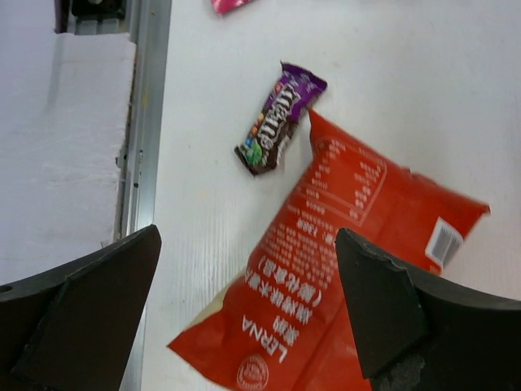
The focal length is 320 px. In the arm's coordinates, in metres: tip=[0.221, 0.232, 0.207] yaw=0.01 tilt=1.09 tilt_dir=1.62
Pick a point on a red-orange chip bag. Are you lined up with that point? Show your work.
Red-orange chip bag: at (273, 333)
Spot straight below the gripper: (264, 248)
Offset right in the image ≈ 0.008 m
Offset up in the image ≈ -0.065 m
Image right, in the arm's axes = (cos(yaw), sin(yaw)) = (cos(0.01), sin(0.01)) = (1.000, 0.010)
Image up, in the arm's axes = (-sin(yaw), cos(yaw)) = (-0.010, 1.000)
Move = offset right × image right + offset up × image up = 0.008 × (1.000, 0.010) + (-0.065) × (-0.010, 1.000) = (0.009, -0.065) m
Target = tip + move = (0.221, 0.232) + (0.009, -0.065) = (0.230, 0.167) m
Distance to move = √(0.009² + (-0.065)²) = 0.066 m
Lined up (within 0.02 m)? 0.066 ≥ 0.02, so no
